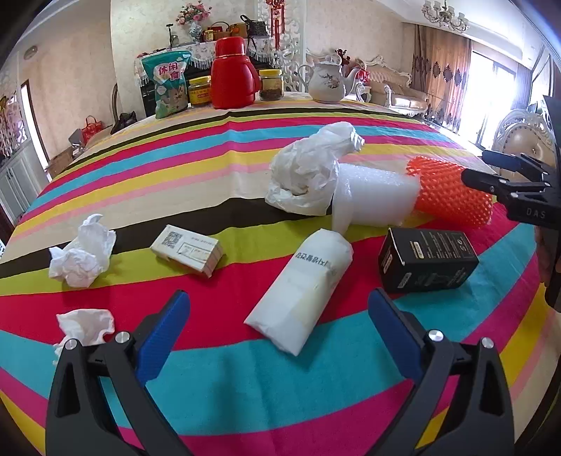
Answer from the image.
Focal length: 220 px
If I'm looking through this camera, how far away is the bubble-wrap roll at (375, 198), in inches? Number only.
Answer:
7.0
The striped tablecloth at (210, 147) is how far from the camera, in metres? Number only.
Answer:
0.349
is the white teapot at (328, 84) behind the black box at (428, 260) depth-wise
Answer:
Yes
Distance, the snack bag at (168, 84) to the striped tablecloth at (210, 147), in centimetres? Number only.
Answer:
41.9
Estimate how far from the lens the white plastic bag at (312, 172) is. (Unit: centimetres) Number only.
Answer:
16.3
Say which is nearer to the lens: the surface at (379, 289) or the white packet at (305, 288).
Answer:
surface at (379, 289)
